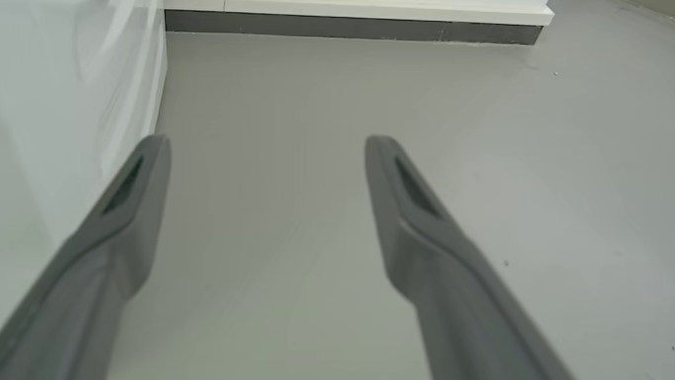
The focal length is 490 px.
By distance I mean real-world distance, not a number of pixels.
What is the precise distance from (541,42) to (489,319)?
3.418 feet

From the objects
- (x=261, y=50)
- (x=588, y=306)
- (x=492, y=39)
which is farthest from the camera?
(x=492, y=39)

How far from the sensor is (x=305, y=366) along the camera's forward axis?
50.7 centimetres

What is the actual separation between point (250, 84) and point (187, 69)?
0.112 meters

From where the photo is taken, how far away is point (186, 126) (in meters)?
0.690

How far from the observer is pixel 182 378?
1.558 ft

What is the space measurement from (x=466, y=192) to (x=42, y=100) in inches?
22.31

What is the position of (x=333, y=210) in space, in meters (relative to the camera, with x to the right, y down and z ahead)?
(-0.006, 0.024, 0.640)

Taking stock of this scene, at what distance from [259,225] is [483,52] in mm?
581

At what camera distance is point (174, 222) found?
58.6 cm

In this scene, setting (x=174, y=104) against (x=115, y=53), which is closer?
(x=115, y=53)

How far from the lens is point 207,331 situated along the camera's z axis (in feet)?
1.671

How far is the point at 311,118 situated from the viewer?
74.5 centimetres

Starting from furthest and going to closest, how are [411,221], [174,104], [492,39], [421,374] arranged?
[492,39], [174,104], [421,374], [411,221]

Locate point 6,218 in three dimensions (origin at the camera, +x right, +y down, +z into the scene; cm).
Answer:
(-18.9, 1.8, 26.0)

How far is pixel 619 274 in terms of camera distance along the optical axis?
0.655 m

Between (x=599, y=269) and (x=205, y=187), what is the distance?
491 millimetres

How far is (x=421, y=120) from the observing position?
2.570 feet

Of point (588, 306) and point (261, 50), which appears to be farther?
point (261, 50)

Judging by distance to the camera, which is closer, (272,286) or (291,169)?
(272,286)

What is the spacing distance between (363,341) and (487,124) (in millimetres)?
425

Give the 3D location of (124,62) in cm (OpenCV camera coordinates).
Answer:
(-20.6, -12.3, 44.5)

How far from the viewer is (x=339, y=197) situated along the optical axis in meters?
0.655
